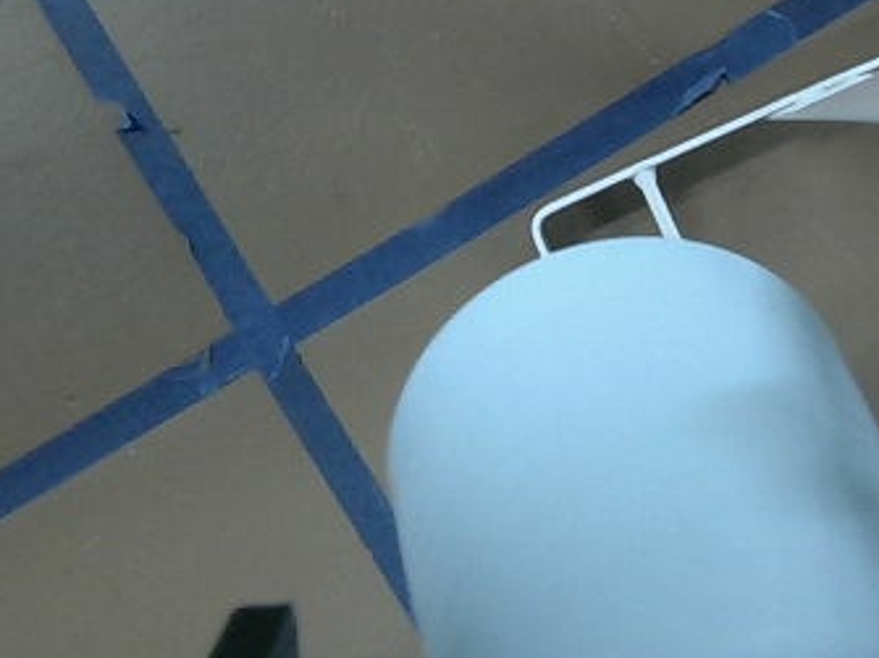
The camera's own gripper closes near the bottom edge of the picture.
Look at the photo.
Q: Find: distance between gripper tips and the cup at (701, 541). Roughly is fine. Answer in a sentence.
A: The gap is 0.04 meters.
